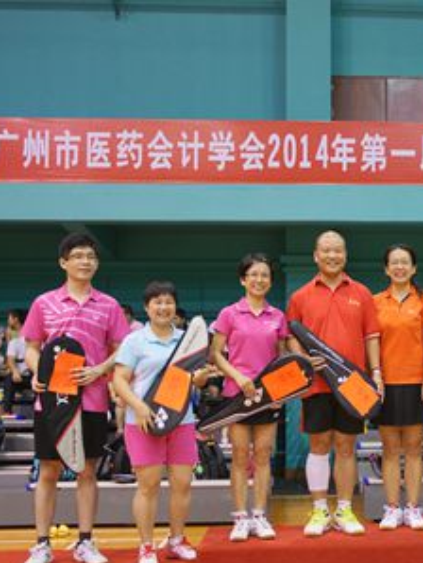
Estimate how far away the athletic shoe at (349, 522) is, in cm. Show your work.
Opposite edges: (332, 523), (362, 523)
Physical span parallel to the image plane: about 17.5 cm
Span in the image = 362 - 332 = 30 px
Focal length: about 680 px
Depth = focal length * physical span / span in the image = 680 * 17.5 / 30 = 396.7 cm
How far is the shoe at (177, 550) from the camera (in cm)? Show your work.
Opposite edges: (161, 548), (195, 548)
Physical span parallel to the image plane: about 18.8 cm
Span in the image = 195 - 161 = 34 px
Depth = focal length * physical span / span in the image = 680 * 18.8 / 34 = 376.0 cm
